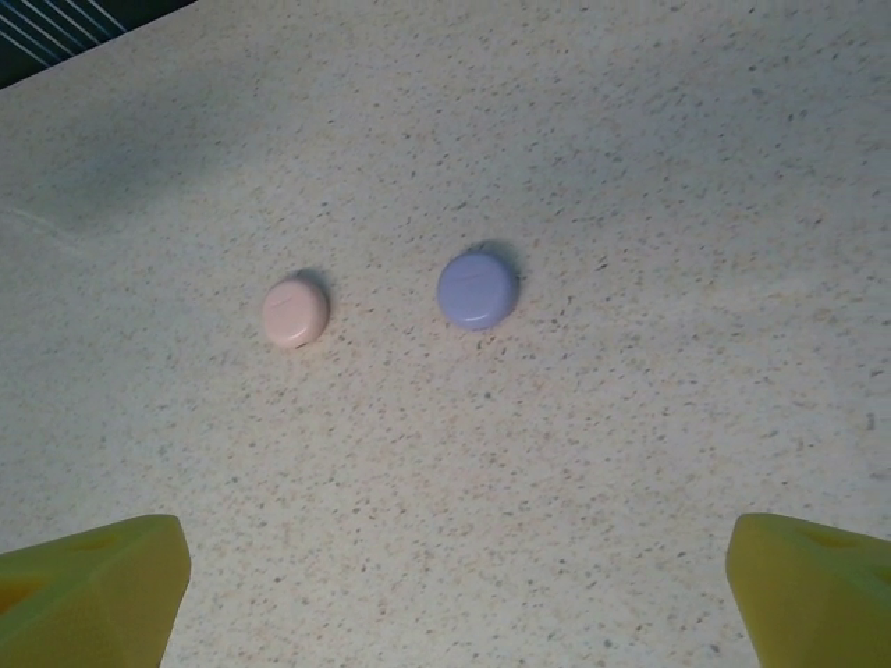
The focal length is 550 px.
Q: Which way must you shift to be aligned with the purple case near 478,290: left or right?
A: right
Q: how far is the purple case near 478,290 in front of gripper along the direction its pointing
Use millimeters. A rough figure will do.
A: 235
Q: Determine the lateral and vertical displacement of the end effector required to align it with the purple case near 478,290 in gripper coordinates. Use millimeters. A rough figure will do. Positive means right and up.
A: [16, -45]
